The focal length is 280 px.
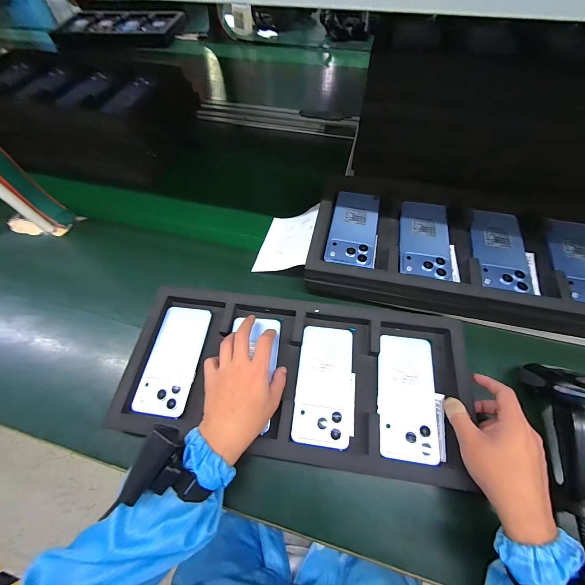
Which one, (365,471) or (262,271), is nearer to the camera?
(365,471)

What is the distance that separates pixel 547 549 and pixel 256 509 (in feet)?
0.966

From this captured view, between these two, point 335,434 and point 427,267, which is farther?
point 427,267

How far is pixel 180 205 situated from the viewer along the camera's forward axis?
0.635 meters

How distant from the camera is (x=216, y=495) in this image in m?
0.324

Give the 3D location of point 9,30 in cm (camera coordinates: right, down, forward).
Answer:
(-147.5, -136.6, 144.3)

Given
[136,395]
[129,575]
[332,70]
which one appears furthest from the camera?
[332,70]

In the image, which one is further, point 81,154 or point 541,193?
point 81,154

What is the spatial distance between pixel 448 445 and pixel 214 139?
717 millimetres

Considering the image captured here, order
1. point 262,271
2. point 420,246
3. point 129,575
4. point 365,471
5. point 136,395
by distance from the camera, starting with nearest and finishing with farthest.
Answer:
point 129,575
point 365,471
point 136,395
point 420,246
point 262,271

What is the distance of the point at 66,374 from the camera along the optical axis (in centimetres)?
42.3

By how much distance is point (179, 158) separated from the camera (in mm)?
615

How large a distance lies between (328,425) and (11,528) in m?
1.364

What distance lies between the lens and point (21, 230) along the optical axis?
55.9cm

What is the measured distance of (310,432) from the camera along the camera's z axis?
36.1 centimetres

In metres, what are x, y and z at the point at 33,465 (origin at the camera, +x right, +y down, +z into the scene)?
(-0.979, 0.655, 1.048)

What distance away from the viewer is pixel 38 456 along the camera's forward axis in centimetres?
105.8

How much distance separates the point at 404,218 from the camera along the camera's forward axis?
462mm

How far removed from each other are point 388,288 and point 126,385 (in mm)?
402

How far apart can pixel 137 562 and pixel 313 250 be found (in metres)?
0.401

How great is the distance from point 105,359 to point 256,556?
1.235 feet

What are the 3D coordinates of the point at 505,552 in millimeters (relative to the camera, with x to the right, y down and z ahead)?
(201, 246, 262)

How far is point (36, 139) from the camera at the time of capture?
0.499 m
